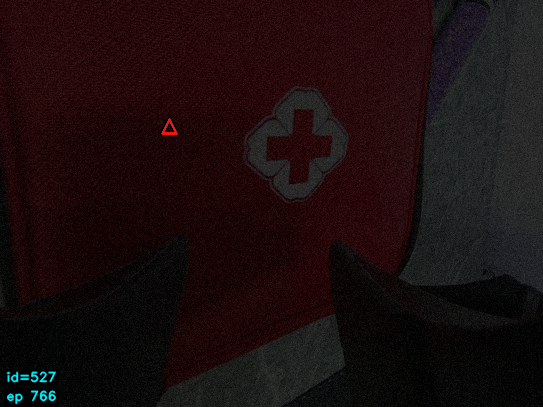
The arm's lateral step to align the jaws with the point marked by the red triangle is 34 mm left.
